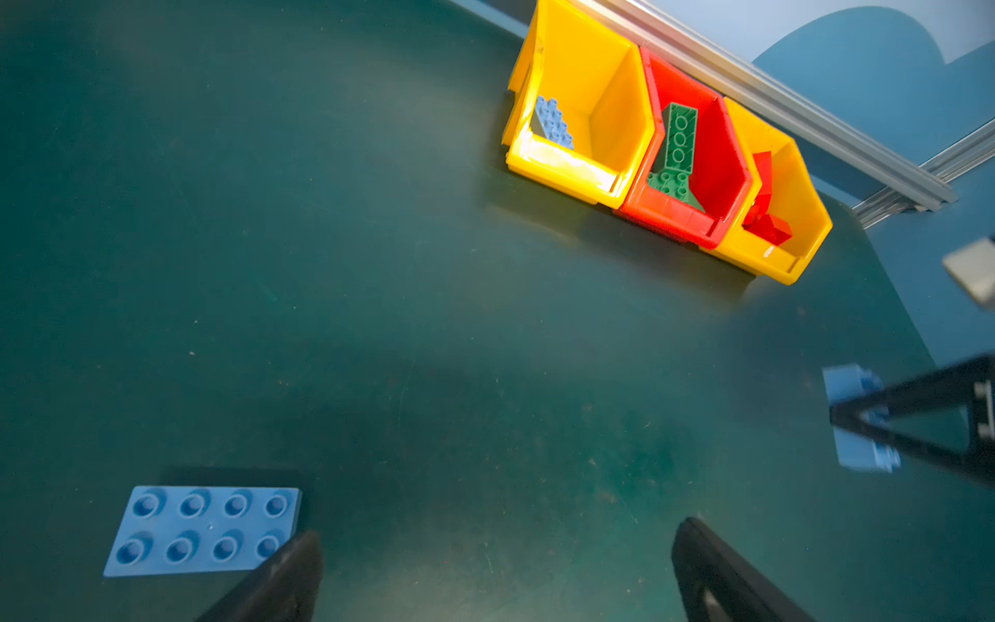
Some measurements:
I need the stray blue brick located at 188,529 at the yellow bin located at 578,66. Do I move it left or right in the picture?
Right
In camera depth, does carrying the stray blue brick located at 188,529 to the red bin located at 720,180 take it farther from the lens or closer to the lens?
Farther
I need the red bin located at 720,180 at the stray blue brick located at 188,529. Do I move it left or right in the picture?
Left
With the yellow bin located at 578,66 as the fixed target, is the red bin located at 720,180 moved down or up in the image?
Up
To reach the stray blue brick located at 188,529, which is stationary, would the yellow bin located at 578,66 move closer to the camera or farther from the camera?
Closer
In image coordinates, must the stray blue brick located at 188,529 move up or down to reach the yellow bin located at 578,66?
Up
